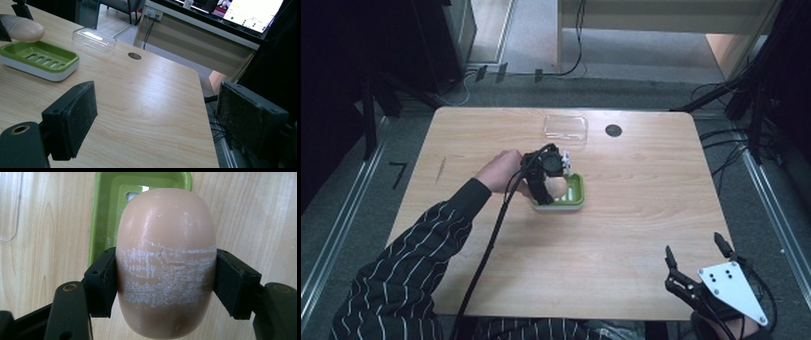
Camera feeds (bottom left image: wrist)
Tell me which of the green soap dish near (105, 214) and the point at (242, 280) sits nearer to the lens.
the point at (242, 280)
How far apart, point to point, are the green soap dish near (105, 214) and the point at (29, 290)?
161 millimetres
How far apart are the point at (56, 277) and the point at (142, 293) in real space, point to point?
180 millimetres
